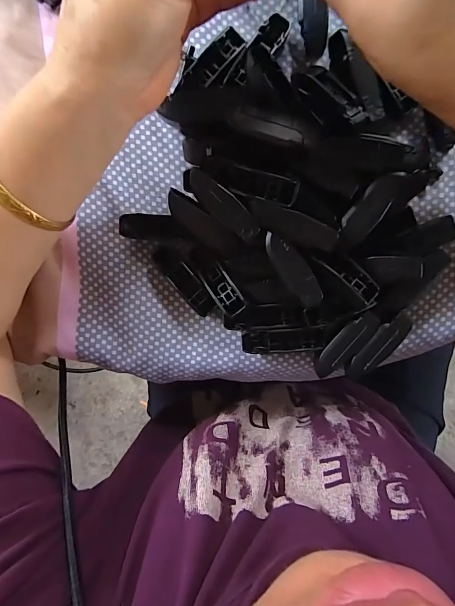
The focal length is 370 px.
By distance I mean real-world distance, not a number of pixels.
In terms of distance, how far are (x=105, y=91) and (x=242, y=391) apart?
0.970 ft

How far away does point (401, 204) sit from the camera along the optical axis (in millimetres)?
236

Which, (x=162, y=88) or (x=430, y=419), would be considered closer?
(x=162, y=88)

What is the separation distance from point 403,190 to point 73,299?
23.4 cm

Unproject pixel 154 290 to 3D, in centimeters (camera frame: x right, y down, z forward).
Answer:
(-5.2, -0.9, 26.0)

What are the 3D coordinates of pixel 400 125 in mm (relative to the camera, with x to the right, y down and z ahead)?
(114, -117, 241)

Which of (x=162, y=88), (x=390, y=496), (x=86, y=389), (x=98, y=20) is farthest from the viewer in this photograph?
(x=86, y=389)

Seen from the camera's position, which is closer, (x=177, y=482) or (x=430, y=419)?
(x=177, y=482)

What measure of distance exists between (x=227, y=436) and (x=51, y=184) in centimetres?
20.7

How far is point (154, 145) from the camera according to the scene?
249 millimetres

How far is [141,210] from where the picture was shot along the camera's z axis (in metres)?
0.256

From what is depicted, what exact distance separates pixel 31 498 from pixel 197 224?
0.178 metres

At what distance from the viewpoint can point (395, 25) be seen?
145mm

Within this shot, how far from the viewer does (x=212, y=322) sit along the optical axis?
10.36 inches

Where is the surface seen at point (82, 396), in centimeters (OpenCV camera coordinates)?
(-44.6, 28.6, 112.0)

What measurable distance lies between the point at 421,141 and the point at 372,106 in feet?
0.149

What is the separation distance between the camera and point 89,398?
1120 mm

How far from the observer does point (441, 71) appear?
5.85 inches

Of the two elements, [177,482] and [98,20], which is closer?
[98,20]

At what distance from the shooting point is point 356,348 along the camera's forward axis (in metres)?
0.245

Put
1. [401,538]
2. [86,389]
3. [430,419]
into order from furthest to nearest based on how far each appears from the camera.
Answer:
[86,389]
[430,419]
[401,538]

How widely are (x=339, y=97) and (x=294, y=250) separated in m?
0.097

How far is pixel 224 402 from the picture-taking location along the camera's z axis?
36.5 centimetres
